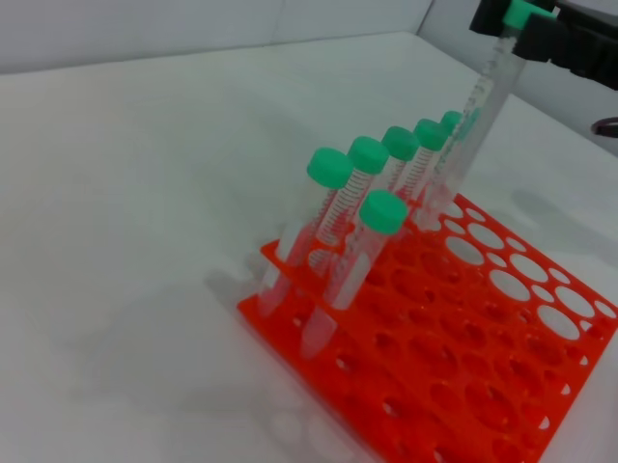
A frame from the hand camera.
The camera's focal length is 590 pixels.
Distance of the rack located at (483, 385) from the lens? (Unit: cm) 30.8 cm
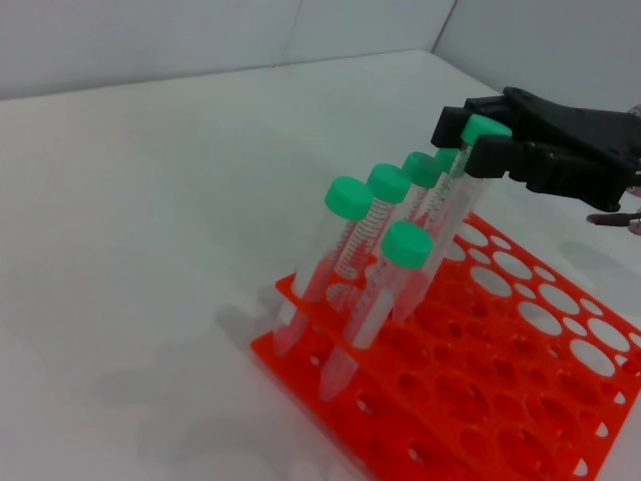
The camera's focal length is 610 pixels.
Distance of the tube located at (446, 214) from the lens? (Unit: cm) 32.3 cm
